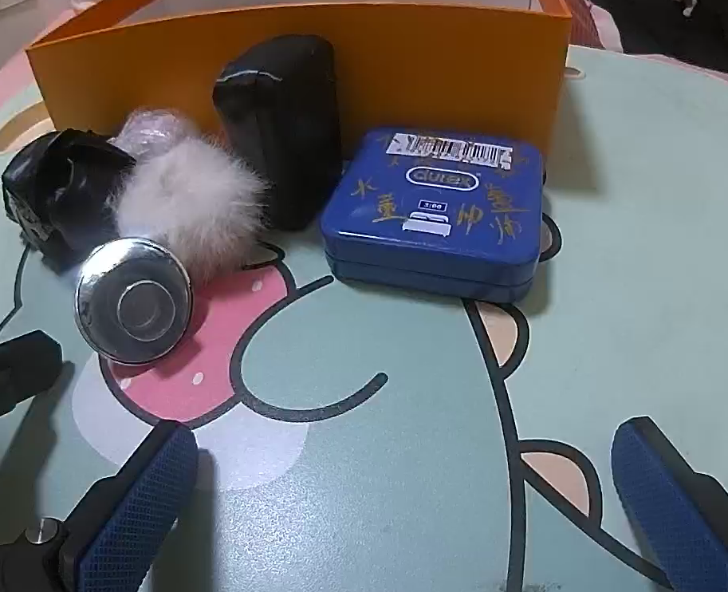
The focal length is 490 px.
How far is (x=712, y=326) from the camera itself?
0.130 m

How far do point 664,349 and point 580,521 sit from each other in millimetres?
62

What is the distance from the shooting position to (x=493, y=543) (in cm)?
9.8

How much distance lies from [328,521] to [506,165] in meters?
0.120

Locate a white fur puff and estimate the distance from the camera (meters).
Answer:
[190, 204], 0.143 meters

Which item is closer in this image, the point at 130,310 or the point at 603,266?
the point at 130,310

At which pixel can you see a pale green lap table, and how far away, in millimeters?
(685,340), 128 millimeters

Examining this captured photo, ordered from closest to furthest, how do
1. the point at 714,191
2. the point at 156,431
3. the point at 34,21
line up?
the point at 156,431 < the point at 714,191 < the point at 34,21

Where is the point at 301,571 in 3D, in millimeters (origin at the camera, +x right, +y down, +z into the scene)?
(-15, 62, 98)

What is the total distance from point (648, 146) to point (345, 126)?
0.467 feet

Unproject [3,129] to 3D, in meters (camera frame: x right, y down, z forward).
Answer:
(-0.274, -0.120, 0.280)

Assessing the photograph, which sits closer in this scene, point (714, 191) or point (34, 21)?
point (714, 191)

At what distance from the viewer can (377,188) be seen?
14.9 centimetres

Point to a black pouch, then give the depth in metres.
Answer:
[282,124], 0.137 metres

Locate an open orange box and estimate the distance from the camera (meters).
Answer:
(406, 61), 0.155 meters

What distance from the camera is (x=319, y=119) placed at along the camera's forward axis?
0.486ft

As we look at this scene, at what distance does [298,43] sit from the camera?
0.140 m

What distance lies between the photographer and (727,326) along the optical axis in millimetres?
129

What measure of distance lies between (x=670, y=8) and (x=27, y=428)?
118.1cm

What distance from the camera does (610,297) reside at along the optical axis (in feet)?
0.466

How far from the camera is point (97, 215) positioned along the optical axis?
5.60 inches

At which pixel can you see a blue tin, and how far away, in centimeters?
[442,212], 14.0 centimeters
